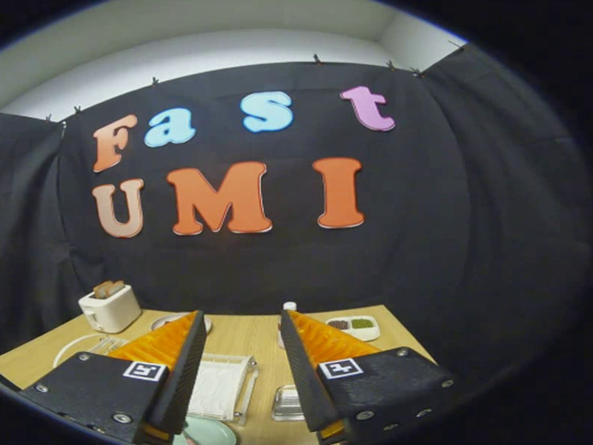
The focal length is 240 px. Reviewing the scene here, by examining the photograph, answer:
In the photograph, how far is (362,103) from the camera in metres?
0.64

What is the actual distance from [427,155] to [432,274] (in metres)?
0.45

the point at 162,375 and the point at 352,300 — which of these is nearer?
the point at 162,375

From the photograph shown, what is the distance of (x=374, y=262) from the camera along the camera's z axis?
2.296 ft

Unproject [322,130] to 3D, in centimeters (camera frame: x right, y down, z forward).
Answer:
(8.9, -29.8, 64.2)

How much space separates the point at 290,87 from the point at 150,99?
0.47 meters

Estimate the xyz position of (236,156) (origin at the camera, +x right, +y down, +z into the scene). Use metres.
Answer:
(-0.162, -0.212, 0.631)

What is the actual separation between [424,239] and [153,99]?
3.410 feet

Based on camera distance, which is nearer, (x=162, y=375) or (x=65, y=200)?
(x=162, y=375)

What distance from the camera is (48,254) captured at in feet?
1.80

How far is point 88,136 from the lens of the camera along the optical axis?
58.2cm

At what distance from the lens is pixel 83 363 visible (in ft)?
0.14

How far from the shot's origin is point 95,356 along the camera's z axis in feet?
0.17

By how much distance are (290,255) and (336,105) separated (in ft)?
1.74

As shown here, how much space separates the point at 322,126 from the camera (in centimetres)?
64.0

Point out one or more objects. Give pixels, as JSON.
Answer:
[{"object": "clear rack", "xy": [222, 388]}, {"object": "pale green plate", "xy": [207, 435]}, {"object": "desk", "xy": [243, 336]}, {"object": "small tray", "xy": [354, 327]}]

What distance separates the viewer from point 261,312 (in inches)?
27.60
